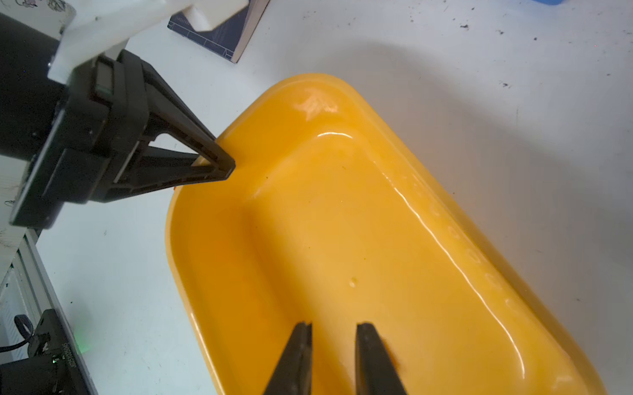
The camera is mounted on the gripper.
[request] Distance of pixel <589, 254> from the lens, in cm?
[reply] 16.3 cm
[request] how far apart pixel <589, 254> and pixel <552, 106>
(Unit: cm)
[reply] 8.8 cm
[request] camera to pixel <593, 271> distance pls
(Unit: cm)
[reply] 16.1 cm
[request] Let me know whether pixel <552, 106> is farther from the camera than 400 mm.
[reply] no
